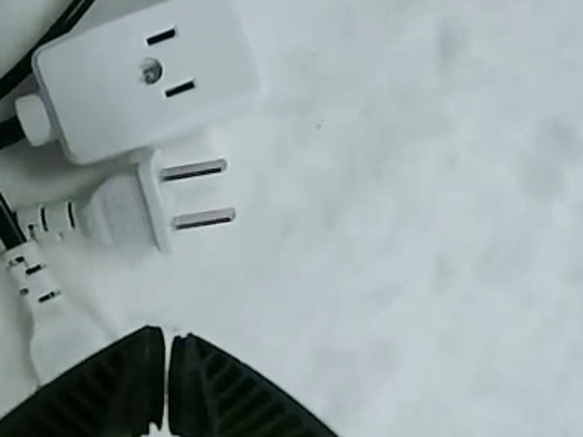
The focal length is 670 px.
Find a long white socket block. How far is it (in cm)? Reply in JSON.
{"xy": [142, 85], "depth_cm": 15.0}
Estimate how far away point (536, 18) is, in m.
0.178
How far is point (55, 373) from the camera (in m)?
0.168
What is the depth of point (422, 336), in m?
0.182
